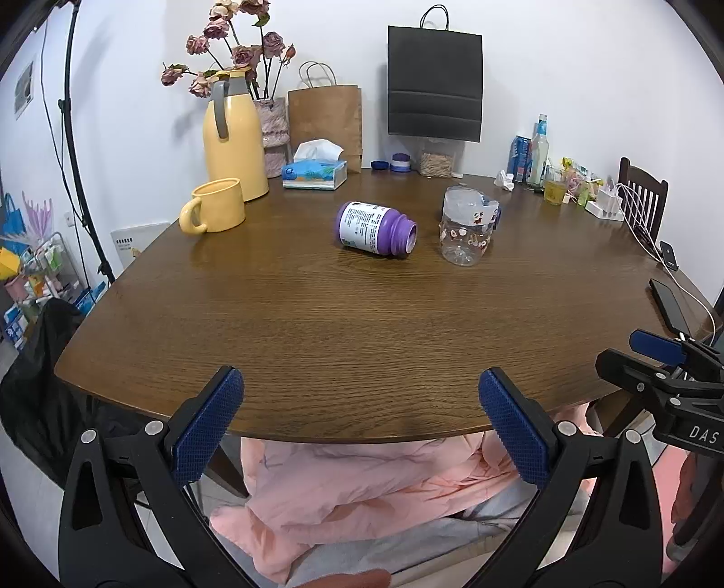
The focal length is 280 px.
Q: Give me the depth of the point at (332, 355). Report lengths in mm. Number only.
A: 241
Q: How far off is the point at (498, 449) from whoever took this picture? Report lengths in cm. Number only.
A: 21.8
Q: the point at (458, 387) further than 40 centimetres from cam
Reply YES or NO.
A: NO
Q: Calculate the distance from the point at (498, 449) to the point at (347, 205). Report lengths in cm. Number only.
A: 34.3
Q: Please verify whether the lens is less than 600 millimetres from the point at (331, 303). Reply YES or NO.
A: YES
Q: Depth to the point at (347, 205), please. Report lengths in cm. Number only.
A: 35.9
